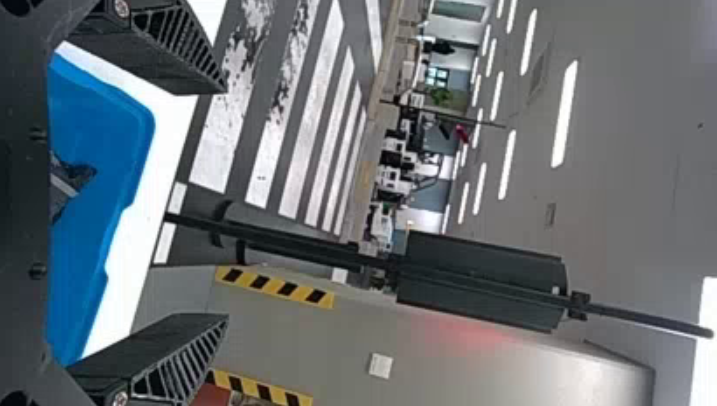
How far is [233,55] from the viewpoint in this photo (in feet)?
7.089

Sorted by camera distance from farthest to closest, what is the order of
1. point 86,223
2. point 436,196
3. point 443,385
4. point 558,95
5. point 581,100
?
point 436,196 > point 558,95 > point 581,100 > point 443,385 > point 86,223

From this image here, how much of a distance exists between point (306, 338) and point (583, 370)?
1646 mm

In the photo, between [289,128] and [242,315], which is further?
[289,128]

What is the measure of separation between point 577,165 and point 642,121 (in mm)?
1079

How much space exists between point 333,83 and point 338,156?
1296mm

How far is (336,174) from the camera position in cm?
547.5

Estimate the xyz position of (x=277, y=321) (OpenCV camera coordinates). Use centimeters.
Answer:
(-50.9, 74.2, 239.4)

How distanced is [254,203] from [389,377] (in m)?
1.545

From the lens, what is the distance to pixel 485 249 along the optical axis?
171.6 centimetres

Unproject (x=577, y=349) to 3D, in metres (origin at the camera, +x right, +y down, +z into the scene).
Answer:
(1.389, 0.926, 2.355)

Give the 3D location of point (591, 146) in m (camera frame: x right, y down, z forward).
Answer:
(2.272, -0.554, 3.614)

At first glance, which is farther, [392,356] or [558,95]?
[558,95]

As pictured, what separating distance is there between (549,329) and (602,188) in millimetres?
2120

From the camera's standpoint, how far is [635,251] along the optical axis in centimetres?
255.4

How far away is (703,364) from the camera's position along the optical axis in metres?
1.791

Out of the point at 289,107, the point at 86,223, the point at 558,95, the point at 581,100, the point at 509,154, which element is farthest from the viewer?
the point at 509,154

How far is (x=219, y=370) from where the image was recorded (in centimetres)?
238.0

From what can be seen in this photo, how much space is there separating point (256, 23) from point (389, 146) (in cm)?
754.3

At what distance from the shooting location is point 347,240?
24.330 ft

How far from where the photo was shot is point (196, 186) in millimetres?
2086

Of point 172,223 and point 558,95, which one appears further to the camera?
point 558,95

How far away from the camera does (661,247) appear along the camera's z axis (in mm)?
2301
